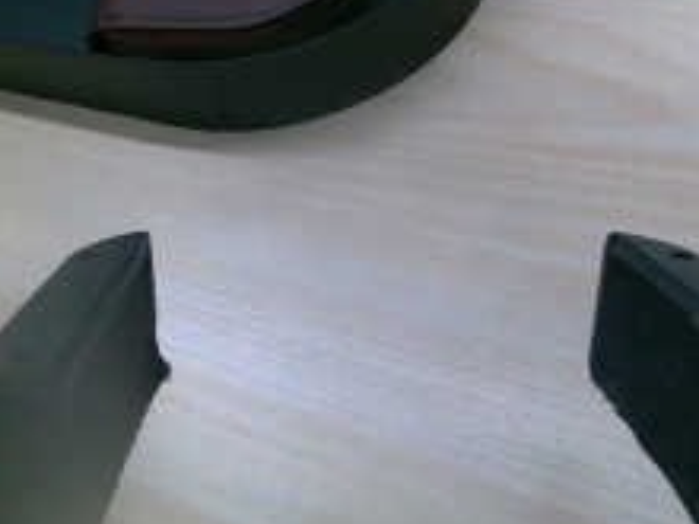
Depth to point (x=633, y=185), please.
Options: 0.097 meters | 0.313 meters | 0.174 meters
0.174 meters
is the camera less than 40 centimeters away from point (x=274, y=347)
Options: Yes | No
Yes
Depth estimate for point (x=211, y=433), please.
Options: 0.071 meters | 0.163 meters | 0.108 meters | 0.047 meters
0.163 meters
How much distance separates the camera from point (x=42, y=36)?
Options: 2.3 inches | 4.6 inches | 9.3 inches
9.3 inches
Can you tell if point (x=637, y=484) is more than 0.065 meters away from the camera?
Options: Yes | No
Yes
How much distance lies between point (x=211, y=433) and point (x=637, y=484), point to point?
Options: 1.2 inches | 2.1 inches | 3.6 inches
3.6 inches
